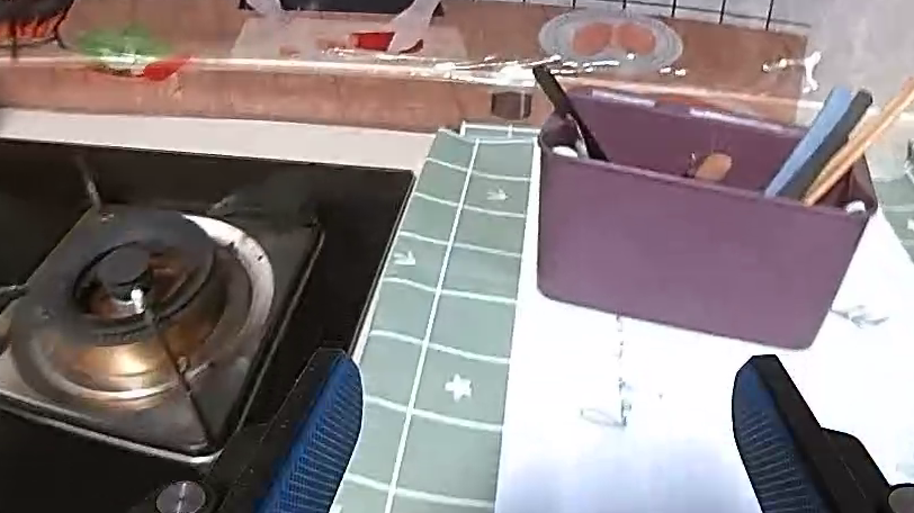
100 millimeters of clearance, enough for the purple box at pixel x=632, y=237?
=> No
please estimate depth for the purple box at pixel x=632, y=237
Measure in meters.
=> Approximately 0.386 meters.
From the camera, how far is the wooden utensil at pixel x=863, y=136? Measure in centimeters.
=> Its depth is about 39.4 centimeters.
